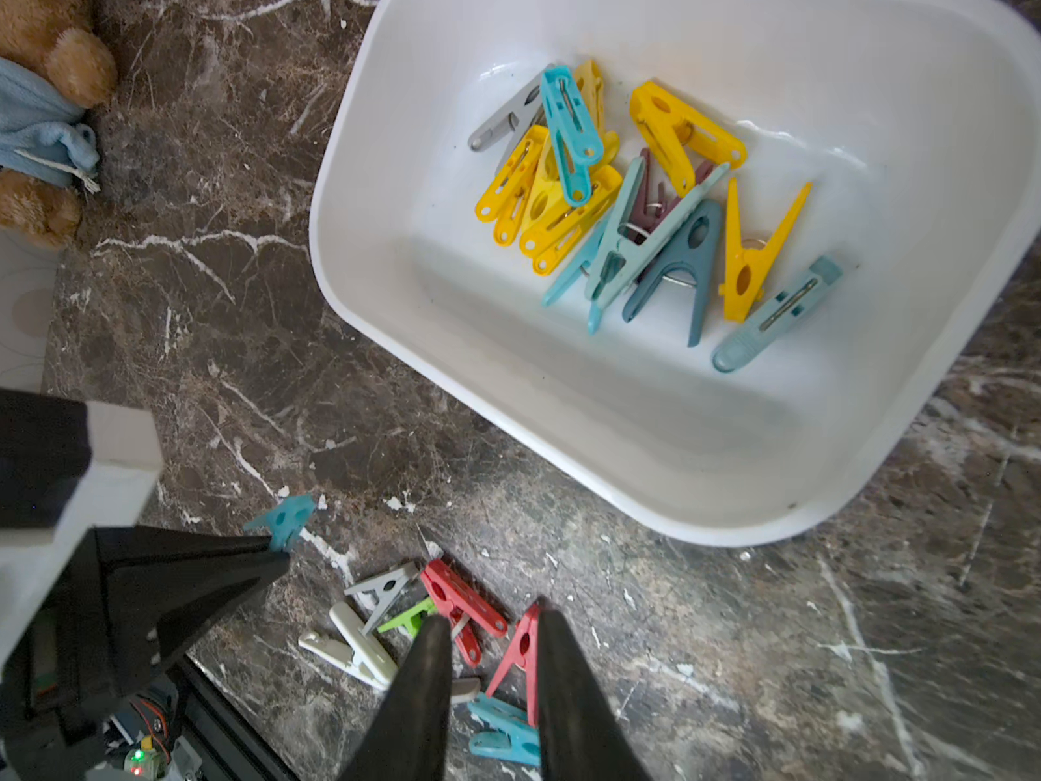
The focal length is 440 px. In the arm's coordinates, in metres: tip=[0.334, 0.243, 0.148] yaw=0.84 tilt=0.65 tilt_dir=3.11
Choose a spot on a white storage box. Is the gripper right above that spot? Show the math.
White storage box: pixel (904, 104)
Where the gripper would land: (615, 503)
Gap right in the image ~ 0.098 m
Gap up in the image ~ 0.138 m
Image right, in the arm's axes = (cos(yaw), sin(yaw)) = (cos(0.84), sin(0.84)) = (0.667, 0.745)
Image up, in the arm's axes = (-sin(yaw), cos(yaw)) = (-0.745, 0.667)
Move = gap right * image right + gap up * image up = 0.098 * (0.667, 0.745) + 0.138 * (-0.745, 0.667) = (-0.037, 0.165) m
Goal = tip + move = (0.334, 0.243) + (-0.037, 0.165) = (0.297, 0.408) m
Distance to move = sqrt((-0.037)**2 + 0.165**2) = 0.169 m
Lined up (within 0.02 m)? 0.169 >= 0.02, so no
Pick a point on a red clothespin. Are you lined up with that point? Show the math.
Red clothespin: pixel (457, 600)
Where the gripper would land: (615, 503)
Gap right in the image ~ -0.084 m
Gap up in the image ~ -0.056 m
Image right, in the arm's axes = (cos(yaw), sin(yaw)) = (cos(0.84), sin(0.84)) = (0.667, 0.745)
Image up, in the arm's axes = (-sin(yaw), cos(yaw)) = (-0.745, 0.667)
Move = gap right * image right + gap up * image up = -0.084 * (0.667, 0.745) + (-0.056) * (-0.745, 0.667) = (-0.014, -0.100) m
Goal = tip + move = (0.334, 0.243) + (-0.014, -0.100) = (0.320, 0.143) m
Distance to move = sqrt((-0.014)**2 + (-0.100)**2) = 0.101 m
Lined up (within 0.02 m)? 0.101 >= 0.02, so no
